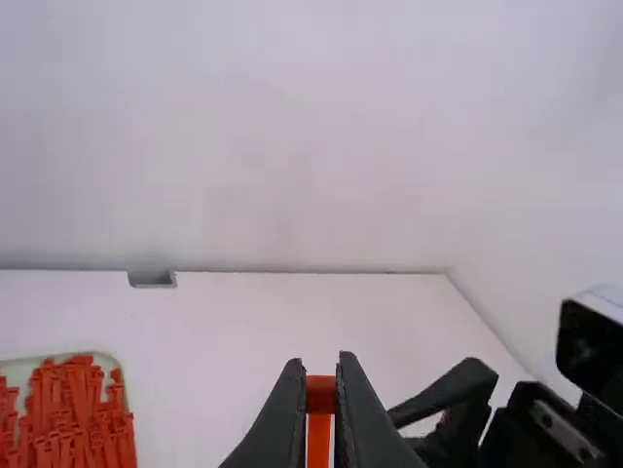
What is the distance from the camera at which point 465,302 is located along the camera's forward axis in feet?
3.320

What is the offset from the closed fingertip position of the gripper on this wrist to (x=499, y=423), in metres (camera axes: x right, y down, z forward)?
(0.099, 0.068, 0.113)

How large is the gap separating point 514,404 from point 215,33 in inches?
16.20

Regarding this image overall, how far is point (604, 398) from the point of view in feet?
0.518

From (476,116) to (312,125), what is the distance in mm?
335

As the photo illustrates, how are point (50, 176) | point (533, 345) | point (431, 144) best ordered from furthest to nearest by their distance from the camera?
point (533, 345), point (431, 144), point (50, 176)

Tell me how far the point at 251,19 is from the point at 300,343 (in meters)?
0.444

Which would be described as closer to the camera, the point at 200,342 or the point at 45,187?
the point at 45,187

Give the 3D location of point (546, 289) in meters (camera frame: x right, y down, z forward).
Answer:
(0.531, 0.120, 0.883)

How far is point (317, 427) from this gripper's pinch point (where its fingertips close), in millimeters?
15

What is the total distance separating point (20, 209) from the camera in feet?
1.389

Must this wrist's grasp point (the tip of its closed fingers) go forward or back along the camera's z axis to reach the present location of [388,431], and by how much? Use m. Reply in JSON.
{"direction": "back", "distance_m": 0.035}

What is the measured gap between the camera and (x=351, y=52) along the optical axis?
0.476 m

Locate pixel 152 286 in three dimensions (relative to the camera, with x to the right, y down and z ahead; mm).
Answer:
(-235, 68, 531)

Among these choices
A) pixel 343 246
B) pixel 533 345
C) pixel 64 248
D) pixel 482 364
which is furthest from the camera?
pixel 533 345

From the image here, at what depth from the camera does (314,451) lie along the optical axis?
99 mm

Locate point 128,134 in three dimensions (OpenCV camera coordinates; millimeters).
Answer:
(-213, -115, 421)

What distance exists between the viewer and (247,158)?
20.36 inches

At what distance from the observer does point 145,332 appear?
1.557ft

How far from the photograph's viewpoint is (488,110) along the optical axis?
0.684m

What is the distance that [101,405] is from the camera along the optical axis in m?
0.380

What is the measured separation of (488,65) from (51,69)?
0.591m

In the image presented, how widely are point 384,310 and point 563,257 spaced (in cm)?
44.3

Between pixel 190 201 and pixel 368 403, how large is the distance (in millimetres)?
498

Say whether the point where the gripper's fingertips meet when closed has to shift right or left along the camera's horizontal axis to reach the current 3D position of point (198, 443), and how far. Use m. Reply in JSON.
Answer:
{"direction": "left", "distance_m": 0.133}

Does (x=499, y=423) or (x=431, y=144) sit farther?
(x=431, y=144)
